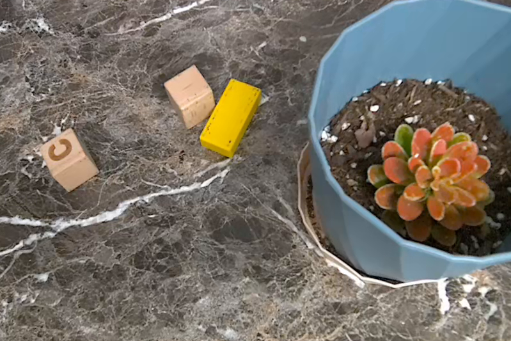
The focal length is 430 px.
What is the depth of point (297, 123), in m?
0.36
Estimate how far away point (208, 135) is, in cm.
34.5
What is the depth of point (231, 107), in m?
0.35
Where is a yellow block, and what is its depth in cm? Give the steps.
Pixel: (230, 118)
Opposite edges: (213, 151), (249, 84)
Apparent size = sqrt((249 - 213)**2 + (151 - 84)**2) = 76 px
Physical size ~ 6.2 cm
Distance = focal length * physical size / apparent size = 430 * 6.2 / 76 = 35.1 cm
